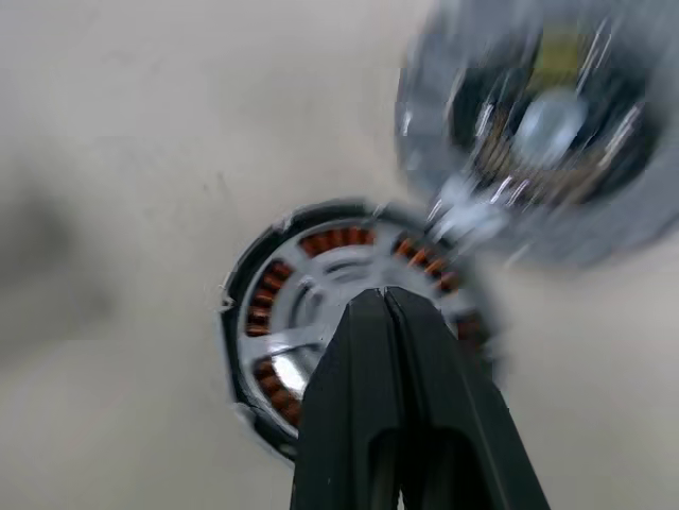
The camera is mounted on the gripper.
sensor-to-spot at pixel (671, 190) distance: 12.0 centimeters
sensor-to-spot at pixel (451, 249) distance: 14.8 centimeters
depth of the spot at pixel (331, 277): 14.1 centimeters
farther item, the spot at pixel (492, 57) vs the spot at pixel (313, 217): The spot at pixel (313, 217)
camera range to the spot at pixel (223, 306): 13.7 centimeters
